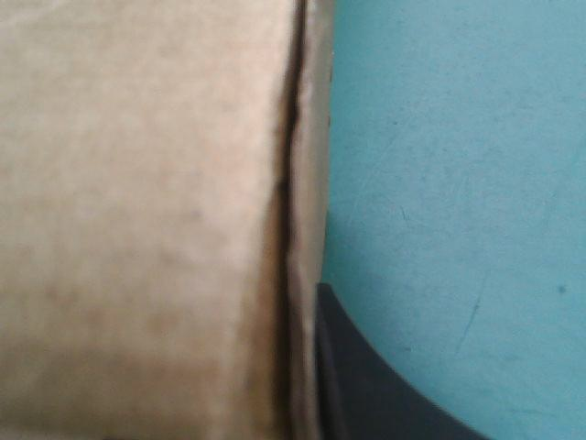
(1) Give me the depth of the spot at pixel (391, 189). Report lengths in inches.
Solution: 9.0
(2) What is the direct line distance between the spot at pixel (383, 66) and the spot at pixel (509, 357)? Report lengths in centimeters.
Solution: 15.9
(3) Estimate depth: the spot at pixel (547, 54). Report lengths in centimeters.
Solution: 23.7
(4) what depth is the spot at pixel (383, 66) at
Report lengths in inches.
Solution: 10.0
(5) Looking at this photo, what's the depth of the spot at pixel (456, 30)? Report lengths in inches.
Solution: 10.0
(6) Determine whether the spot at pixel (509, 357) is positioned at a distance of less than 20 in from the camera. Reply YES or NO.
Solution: YES
